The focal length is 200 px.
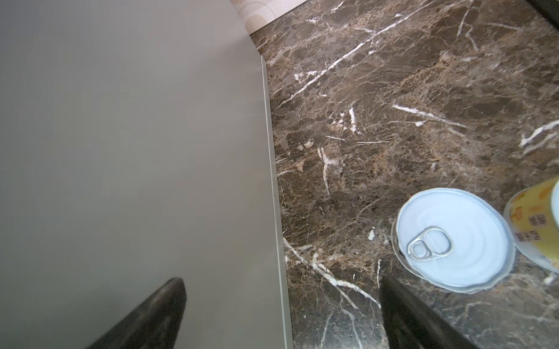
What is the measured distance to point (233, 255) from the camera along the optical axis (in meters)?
0.18

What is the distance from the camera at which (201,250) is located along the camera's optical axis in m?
0.15

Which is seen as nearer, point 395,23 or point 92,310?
point 92,310

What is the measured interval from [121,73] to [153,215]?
0.08m

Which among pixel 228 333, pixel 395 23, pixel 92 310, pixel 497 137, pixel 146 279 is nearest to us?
pixel 92 310

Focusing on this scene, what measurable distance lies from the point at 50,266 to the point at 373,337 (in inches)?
10.11

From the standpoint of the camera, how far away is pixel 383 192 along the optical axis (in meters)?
0.24

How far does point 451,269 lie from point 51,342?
9.04 inches

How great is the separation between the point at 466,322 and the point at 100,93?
0.32 meters

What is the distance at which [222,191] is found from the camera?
0.19 m

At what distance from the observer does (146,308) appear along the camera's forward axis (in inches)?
2.88

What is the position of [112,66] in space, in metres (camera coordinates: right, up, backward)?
(-0.095, 0.058, -0.115)

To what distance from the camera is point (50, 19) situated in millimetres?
93

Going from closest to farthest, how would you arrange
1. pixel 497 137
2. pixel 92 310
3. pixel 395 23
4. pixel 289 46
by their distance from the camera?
pixel 92 310
pixel 497 137
pixel 395 23
pixel 289 46

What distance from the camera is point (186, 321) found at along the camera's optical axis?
122 millimetres

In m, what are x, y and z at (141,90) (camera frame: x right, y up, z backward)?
(-0.088, 0.051, -0.129)

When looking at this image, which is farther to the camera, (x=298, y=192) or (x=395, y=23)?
(x=395, y=23)

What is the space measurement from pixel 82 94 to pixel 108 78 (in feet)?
0.06

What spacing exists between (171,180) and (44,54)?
7.7cm

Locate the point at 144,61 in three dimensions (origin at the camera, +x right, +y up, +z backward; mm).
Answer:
(-91, 71, -136)

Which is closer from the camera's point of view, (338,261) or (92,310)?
(92,310)

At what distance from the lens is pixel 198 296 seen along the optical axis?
13.5 centimetres

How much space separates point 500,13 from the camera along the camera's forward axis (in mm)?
254
